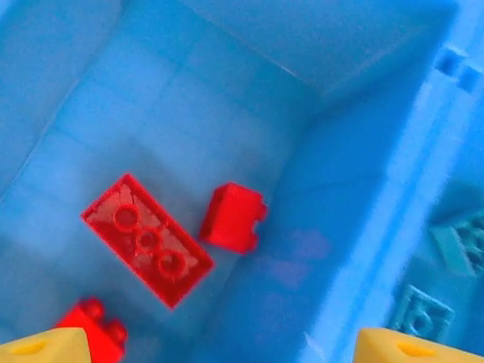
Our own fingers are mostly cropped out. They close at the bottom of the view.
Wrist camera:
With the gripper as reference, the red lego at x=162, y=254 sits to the left.
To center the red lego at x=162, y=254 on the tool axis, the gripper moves 3 cm left and 5 cm down.
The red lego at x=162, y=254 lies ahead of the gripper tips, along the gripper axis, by 11 cm.
